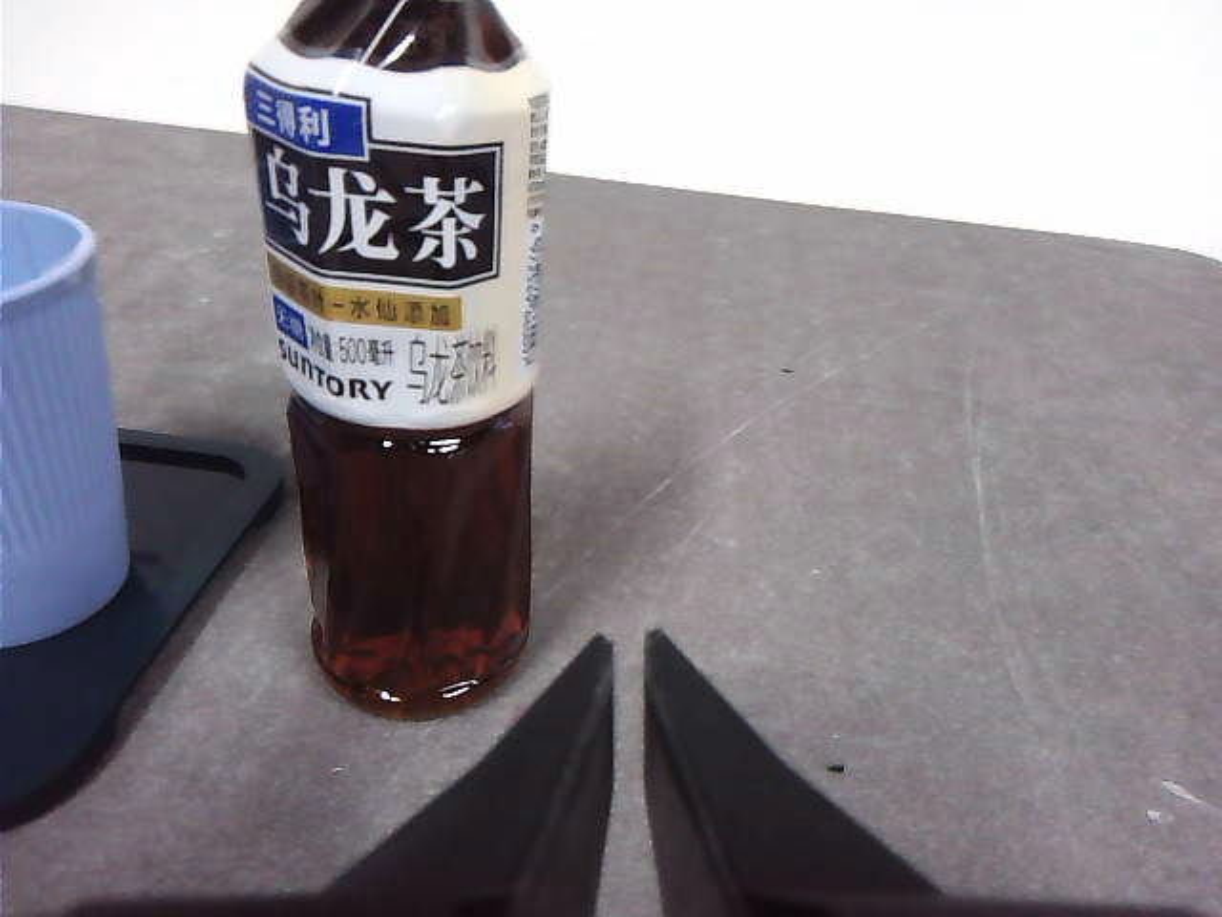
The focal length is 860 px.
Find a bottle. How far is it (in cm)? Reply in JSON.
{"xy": [396, 113], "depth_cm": 15.4}
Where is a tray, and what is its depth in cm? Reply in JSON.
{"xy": [197, 491], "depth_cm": 31.0}
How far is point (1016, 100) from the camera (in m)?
0.61
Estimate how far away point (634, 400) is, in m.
0.40
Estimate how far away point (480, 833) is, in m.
0.07
